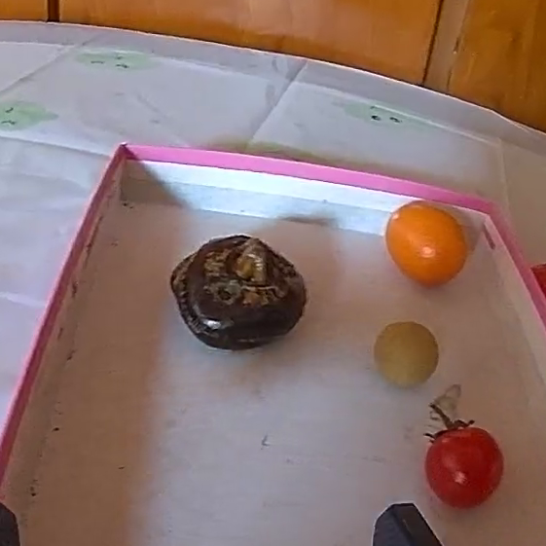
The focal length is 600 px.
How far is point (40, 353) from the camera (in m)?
0.177
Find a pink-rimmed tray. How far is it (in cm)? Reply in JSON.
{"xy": [54, 313], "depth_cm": 18.9}
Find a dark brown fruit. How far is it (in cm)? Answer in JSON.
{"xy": [238, 294], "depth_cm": 20.4}
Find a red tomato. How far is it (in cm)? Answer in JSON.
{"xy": [464, 464], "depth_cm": 16.6}
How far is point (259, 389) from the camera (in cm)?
20.6
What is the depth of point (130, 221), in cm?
26.8
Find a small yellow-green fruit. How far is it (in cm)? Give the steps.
Pixel: (406, 354)
Edge pixels: (405, 321), (405, 387)
Size in the image = 387 - 321 = 66 px
True size ~ 2.3 cm
Depth = focal length * true size / size in the image = 600 * 2.3 / 66 = 20.9 cm
